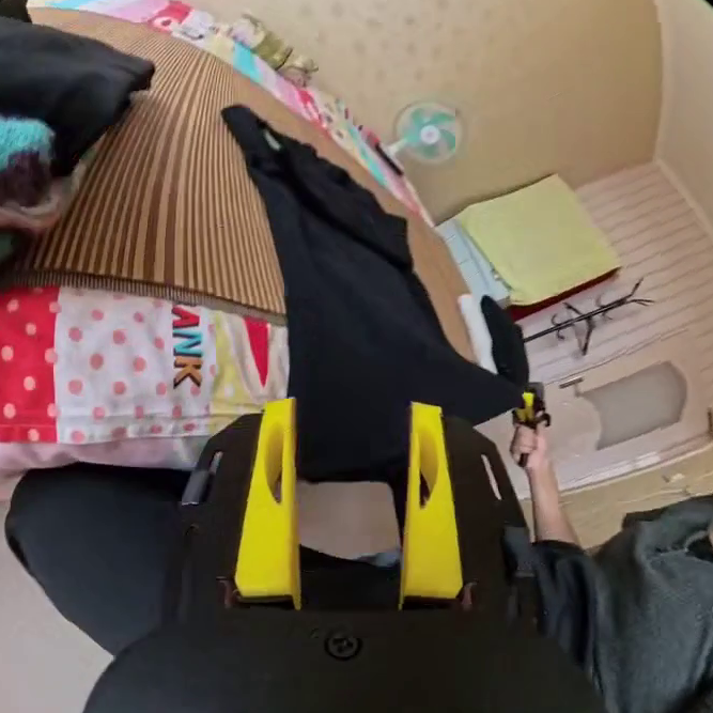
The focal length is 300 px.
Camera-wise, the point at (139, 204) or the point at (290, 278), which is closer? Reply in plain English.

The point at (139, 204) is closest.

So which is further, the point at (198, 259) or the point at (598, 310)? Reply in plain English.

The more distant is the point at (598, 310).

depth of the point at (483, 283)
Reply in plain English.

It's about 2.49 m away.

What is the distance between the camera and the point at (602, 465)? Reply in plain English.

It's roughly 2.00 m from the lens.

Has the point at (530, 288) got more than 1 m of space between it and the camera? Answer yes or no.

yes

Estimate the distance that separates the point at (198, 259) and the point at (530, 288). Reply in plain English.

Around 2.61 m, point to point.

how far between the point at (598, 310) and the point at (483, 283)
Reply in plain English.

I'd say 1.04 m.

